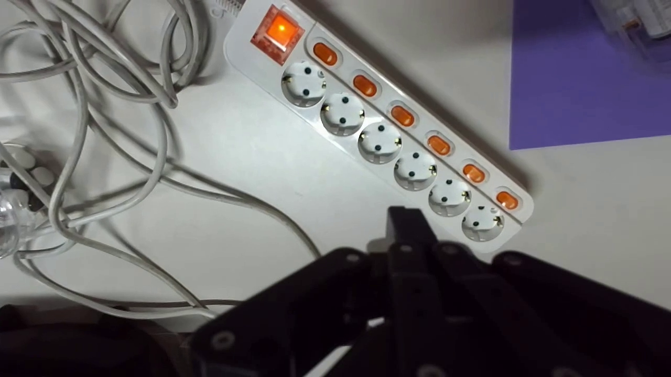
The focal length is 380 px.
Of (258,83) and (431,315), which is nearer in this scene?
(431,315)

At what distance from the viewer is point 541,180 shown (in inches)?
15.10

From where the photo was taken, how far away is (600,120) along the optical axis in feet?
1.159

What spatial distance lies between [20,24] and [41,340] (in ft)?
1.249

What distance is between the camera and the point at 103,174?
435mm

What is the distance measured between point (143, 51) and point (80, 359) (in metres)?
0.381

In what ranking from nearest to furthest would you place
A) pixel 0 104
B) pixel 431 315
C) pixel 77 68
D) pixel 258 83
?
pixel 431 315
pixel 258 83
pixel 77 68
pixel 0 104

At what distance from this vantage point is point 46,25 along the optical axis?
0.360 meters

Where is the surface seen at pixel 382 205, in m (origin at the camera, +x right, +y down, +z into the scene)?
(0.048, 0.016, 0.414)

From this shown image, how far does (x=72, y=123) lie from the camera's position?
412 millimetres

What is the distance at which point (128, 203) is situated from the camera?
401mm

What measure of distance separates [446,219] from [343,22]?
0.680 feet

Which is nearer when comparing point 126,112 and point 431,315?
point 431,315

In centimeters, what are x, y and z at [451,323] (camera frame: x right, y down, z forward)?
(2.8, 3.3, 9.4)

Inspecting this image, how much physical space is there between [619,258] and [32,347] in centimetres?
70.0

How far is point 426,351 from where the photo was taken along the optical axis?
7.4 cm

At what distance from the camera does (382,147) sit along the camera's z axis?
365 mm

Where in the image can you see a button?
[438, 145]
